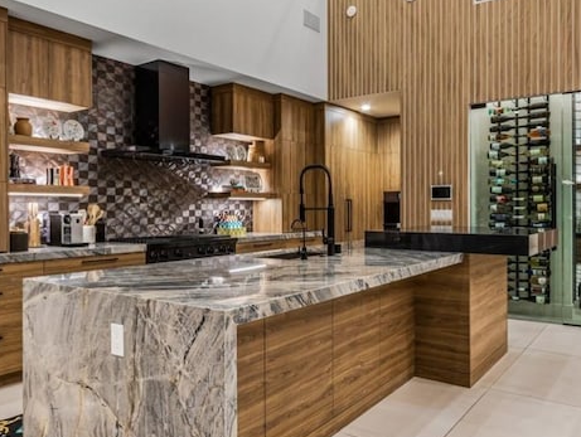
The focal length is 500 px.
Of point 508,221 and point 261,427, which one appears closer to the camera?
point 261,427

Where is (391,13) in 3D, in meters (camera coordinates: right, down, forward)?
(1.30, -2.65, 6.56)

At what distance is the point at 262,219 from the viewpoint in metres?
6.84

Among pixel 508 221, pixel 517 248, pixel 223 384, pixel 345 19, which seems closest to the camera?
pixel 223 384

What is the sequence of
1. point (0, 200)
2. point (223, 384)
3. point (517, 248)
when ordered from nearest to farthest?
point (223, 384), point (517, 248), point (0, 200)

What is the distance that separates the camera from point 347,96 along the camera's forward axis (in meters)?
6.97

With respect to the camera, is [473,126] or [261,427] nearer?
[261,427]

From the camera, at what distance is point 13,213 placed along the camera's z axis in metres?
4.21

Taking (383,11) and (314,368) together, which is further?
(383,11)

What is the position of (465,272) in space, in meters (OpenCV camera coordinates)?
(1.15, 0.36, 3.39)

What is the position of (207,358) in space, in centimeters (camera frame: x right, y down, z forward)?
(-26, 43, 154)

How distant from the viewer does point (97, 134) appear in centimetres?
489

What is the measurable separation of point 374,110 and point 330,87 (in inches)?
41.0

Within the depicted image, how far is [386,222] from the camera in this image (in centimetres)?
835

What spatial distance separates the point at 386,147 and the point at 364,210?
122cm

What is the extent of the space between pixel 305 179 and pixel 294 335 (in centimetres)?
489

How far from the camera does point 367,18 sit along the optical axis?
265 inches

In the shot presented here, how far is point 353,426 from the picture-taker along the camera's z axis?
281 cm

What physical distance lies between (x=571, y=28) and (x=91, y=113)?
4991 millimetres

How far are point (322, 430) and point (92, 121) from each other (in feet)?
12.1

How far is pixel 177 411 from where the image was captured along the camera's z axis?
5.32ft

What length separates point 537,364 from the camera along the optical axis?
13.2 feet

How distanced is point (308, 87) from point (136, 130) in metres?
2.54
